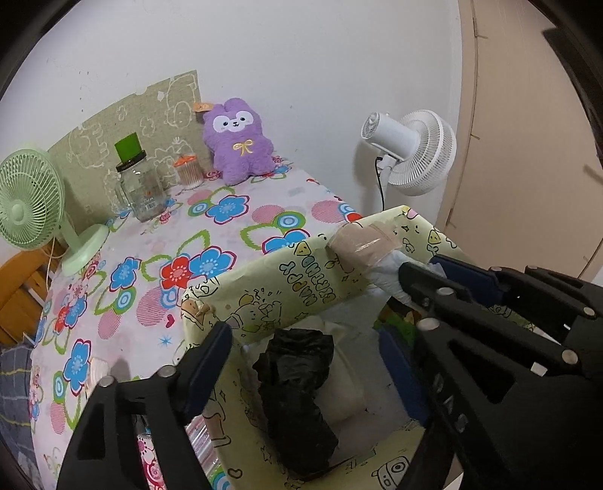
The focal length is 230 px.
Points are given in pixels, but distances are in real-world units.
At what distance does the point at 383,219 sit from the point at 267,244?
0.583 feet

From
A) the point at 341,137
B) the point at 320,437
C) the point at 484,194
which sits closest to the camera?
the point at 320,437

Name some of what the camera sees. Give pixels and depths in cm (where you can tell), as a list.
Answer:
- green desk fan (30, 203)
- crumpled black bag (298, 395): 12.3 cm
- purple plush toy (239, 138): 42.3 cm
- floral tablecloth (226, 225): 35.8 cm
- beige band (361, 241)
- glass jar (141, 188)

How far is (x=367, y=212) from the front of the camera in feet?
3.088

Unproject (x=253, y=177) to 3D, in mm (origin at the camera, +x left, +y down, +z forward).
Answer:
(112, -189, 478)

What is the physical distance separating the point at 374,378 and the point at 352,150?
2.395 ft

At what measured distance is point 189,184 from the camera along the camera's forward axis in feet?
1.569

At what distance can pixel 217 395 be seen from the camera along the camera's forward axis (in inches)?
4.00

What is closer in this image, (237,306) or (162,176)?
(237,306)

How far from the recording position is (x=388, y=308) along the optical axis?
0.179 metres

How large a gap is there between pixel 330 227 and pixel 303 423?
0.862 ft

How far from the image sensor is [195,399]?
6.5 cm

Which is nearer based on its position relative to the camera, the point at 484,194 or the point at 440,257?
the point at 440,257

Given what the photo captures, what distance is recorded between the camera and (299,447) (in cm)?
11.0

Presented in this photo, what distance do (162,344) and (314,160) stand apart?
650 mm

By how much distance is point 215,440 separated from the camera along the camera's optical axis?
0.078 meters

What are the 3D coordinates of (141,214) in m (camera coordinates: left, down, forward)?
(0.345, -0.104, 0.396)

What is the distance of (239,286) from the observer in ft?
0.503
